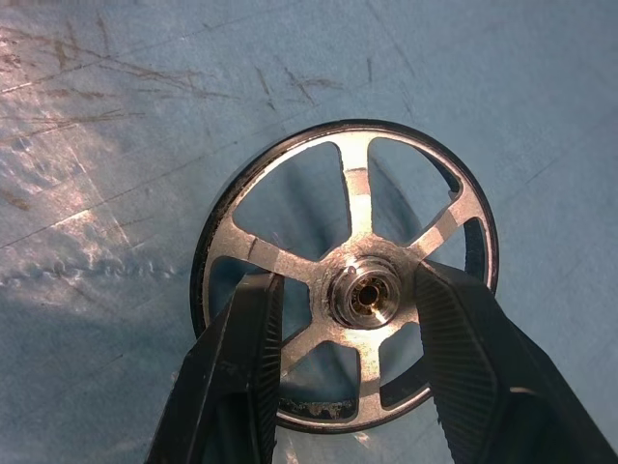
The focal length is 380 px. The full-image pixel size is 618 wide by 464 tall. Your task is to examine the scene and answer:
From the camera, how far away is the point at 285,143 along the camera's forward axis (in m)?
0.085

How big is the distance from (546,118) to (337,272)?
0.492 feet

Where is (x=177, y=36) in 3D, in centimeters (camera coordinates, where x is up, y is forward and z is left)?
(5.9, 11.3, 3.9)

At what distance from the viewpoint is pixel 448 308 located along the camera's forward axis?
0.244ft

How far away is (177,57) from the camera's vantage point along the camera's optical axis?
11.2 cm

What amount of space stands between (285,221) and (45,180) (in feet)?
0.214

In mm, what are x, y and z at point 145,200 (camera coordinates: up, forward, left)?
(9, 104, 44)

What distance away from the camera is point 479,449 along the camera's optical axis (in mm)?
63

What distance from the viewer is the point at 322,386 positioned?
116 millimetres

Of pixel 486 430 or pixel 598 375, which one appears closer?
pixel 486 430

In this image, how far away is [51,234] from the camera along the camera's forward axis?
0.094 metres

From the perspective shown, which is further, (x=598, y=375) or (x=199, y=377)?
(x=598, y=375)

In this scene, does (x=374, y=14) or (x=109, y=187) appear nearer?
(x=109, y=187)

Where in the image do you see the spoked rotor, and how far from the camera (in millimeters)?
(347, 320), 91 millimeters

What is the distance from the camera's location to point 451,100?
0.156m

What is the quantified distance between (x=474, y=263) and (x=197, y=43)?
4.18 inches

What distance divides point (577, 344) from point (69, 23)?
0.738 feet

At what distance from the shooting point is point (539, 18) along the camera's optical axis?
0.189 m
